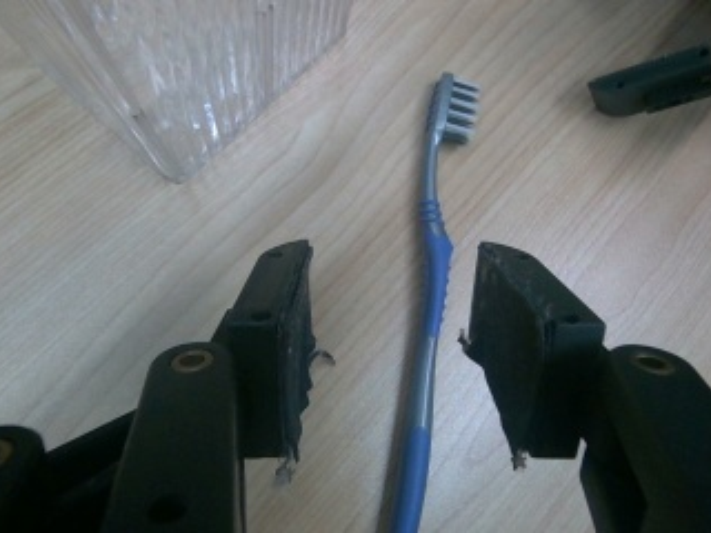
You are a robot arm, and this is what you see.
Tell me how far into the scene the point at (369, 203) sits, measured from the camera.
(A) 12 inches
(B) 5 inches
(C) 7 inches
(D) 3 inches

C

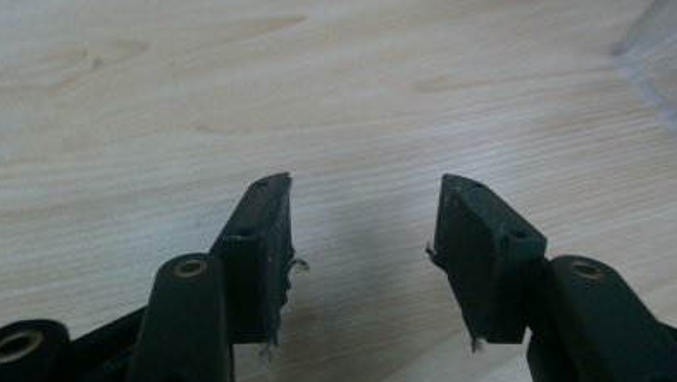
Tell me how far into the scene the point at (293, 212) sits, measured from the camera.
(A) 5 inches
(B) 2 inches

A

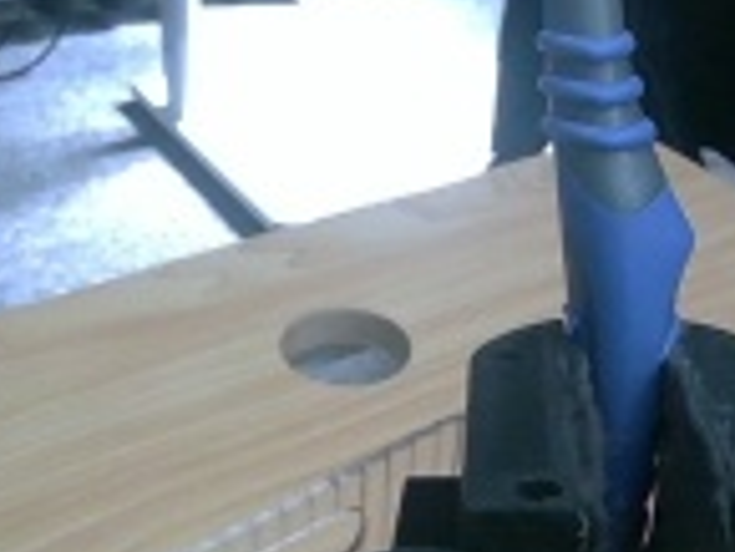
Tell me how far into the scene the point at (255, 58) sits, measured from the camera.
(A) 52 inches
(B) 84 inches

B

